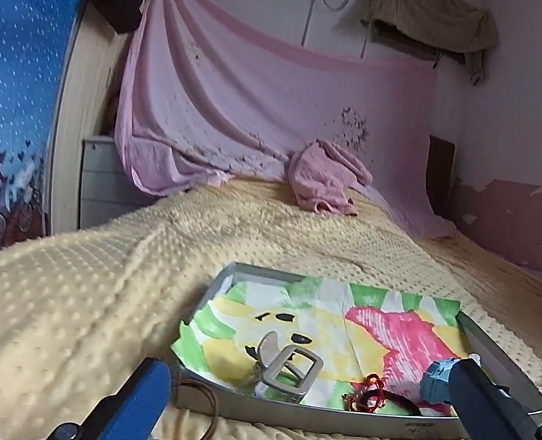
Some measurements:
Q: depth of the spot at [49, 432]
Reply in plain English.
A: The distance from the camera to the spot at [49, 432] is 0.14 m.
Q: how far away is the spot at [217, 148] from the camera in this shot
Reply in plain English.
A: Seen from the camera, the spot at [217, 148] lies at a depth of 1.40 m.
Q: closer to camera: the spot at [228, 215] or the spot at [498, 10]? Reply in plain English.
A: Comparing the spot at [228, 215] and the spot at [498, 10], the smaller distance from the camera belongs to the spot at [228, 215].
